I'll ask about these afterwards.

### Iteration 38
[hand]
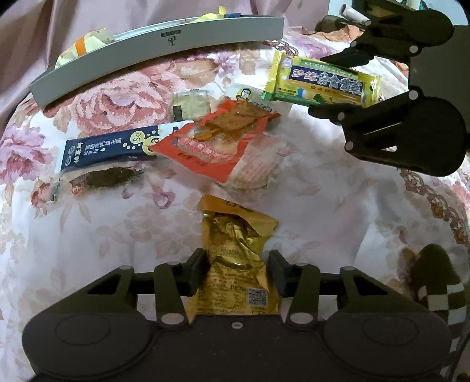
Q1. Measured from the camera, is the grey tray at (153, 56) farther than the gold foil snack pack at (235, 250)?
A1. yes

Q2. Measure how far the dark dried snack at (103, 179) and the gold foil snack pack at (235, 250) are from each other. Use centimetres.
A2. around 15.0 centimeters

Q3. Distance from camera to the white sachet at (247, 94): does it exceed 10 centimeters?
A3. yes


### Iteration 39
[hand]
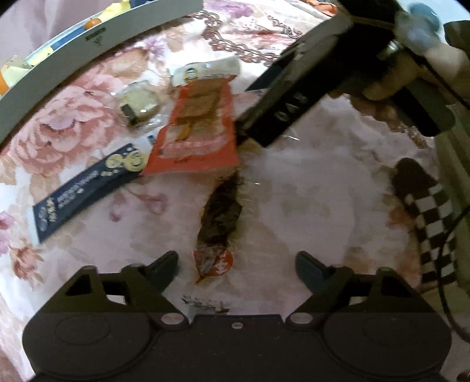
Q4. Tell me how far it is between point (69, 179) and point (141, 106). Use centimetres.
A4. around 10.2 centimeters

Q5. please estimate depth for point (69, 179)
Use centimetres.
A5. around 16.8 centimeters

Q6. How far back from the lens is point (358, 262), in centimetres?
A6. around 15.3 centimeters

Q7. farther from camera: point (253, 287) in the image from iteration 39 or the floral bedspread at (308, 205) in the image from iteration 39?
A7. the floral bedspread at (308, 205) in the image from iteration 39

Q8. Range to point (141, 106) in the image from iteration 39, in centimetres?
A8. around 18.7 centimeters

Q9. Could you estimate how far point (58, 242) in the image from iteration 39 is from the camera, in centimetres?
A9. around 14.5 centimeters

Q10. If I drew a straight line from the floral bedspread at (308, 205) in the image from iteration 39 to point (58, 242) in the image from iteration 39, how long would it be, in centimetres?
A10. around 22.2 centimeters

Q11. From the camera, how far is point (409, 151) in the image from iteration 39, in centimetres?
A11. around 21.7 centimeters

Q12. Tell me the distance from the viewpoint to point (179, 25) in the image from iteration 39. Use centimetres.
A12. around 22.0 centimeters

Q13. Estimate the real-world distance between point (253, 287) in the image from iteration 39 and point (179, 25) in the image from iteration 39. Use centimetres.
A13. around 32.4 centimeters

